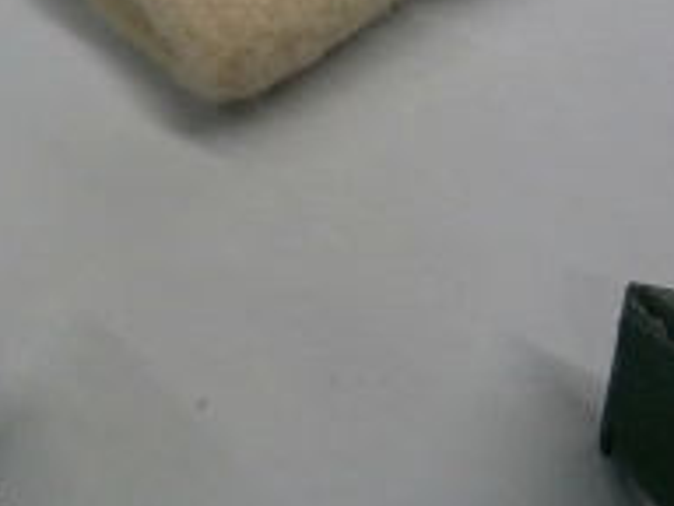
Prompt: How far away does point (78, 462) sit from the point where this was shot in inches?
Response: 3.8 inches

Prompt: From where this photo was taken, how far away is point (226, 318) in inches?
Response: 4.3 inches

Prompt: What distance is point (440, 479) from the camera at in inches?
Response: 4.0 inches

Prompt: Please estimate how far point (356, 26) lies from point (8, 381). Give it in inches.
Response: 3.1 inches

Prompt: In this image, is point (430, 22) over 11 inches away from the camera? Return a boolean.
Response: false

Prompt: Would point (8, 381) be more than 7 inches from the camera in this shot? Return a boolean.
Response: false

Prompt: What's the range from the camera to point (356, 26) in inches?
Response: 5.0 inches

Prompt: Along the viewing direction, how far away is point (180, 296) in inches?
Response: 4.3 inches

